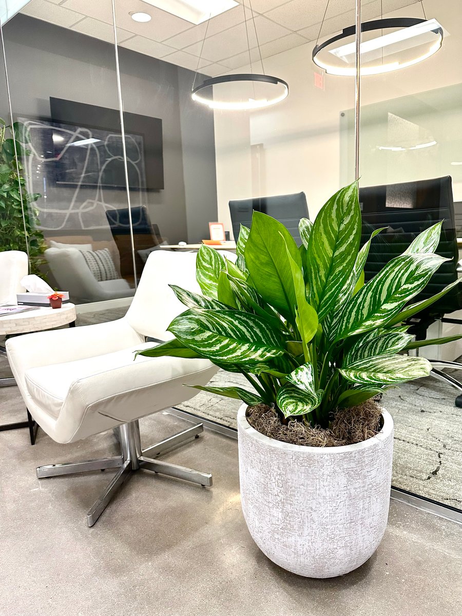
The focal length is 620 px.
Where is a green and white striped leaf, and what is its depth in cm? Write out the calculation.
Position in the image: (333, 248)
Edges: (319, 320), (354, 181)
Size in pixels = √((354 - 319)² + (320 - 181)²) = 143 px
Actual size ≈ 32.2 cm
Depth = focal length × actual size / size in pixels = 620 × 32.2 / 143 = 139.6 cm
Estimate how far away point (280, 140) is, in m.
2.22
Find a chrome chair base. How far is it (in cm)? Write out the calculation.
Position in the image: (132, 464)
Edges: (39, 478), (198, 437)
Size in pixels = √((198 - 39)² + (478 - 437)²) = 164 px
Actual size ≈ 54.0 cm
Depth = focal length × actual size / size in pixels = 620 × 54.0 / 164 = 204.1 cm
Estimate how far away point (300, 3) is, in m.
2.06
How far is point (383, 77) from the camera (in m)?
1.95
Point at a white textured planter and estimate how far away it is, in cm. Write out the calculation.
Position in the image: (314, 499)
Edges: (241, 479), (386, 518)
Size in pixels = √((386 - 241)² + (518 - 479)²) = 150 px
Actual size ≈ 36.0 cm
Depth = focal length × actual size / size in pixels = 620 × 36.0 / 150 = 148.8 cm
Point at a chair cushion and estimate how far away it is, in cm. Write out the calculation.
Position in the image: (73, 371)
Edges: (30, 393), (154, 343)
Size in pixels = √((154 - 30)² + (393 - 343)²) = 134 px
Actual size ≈ 42.1 cm
Depth = focal length × actual size / size in pixels = 620 × 42.1 / 134 = 194.8 cm
